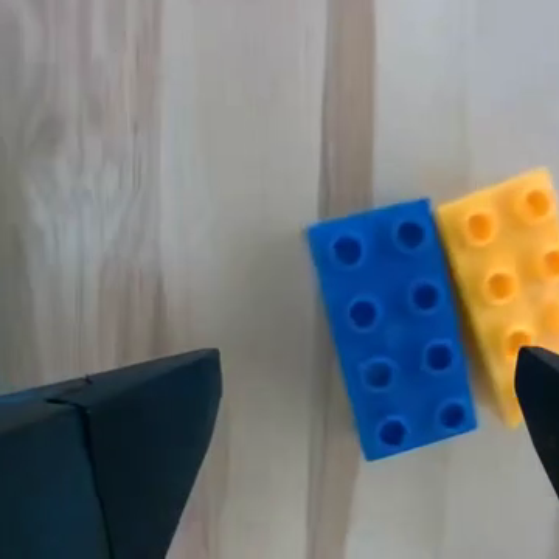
Q1. Is the yellow block at pixel (525, 288) horizontally offset to the right of the gripper? Answer yes or no.
A1. Yes.

Q2. What horizontal direction, left or right, takes the yellow block at pixel (525, 288) to the blue block at pixel (390, 325) in this picture?
A2. Left.

